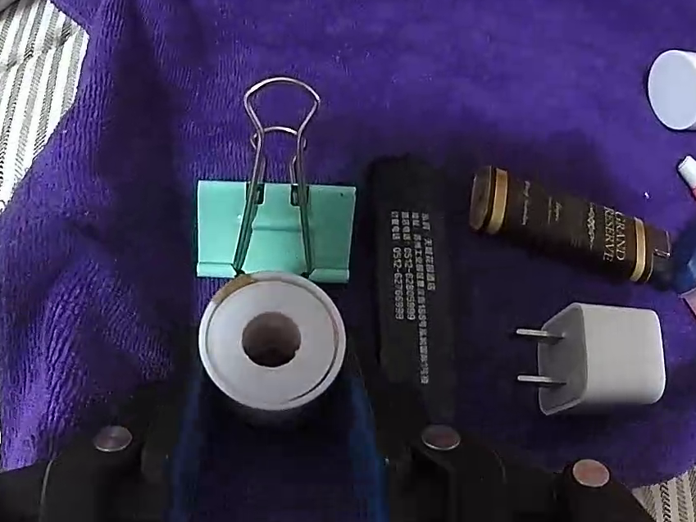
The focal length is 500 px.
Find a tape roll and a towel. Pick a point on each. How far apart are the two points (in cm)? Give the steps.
Tape roll: at (271, 335), depth ≈ 10.6 cm
Towel: at (462, 51), depth ≈ 18.5 cm
Difference across the image ≈ 12.0 cm
Depth difference = 18.5 - 10.6 = 7.9 cm
Total distance = sqrt(difference across the image^2 + depth difference^2) = sqrt(12.0^2 + 7.9^2) = 14.4 cm
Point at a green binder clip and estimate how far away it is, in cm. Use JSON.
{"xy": [252, 224], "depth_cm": 12.9}
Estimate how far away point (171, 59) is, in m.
0.163
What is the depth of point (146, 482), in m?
0.071
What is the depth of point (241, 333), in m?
0.100
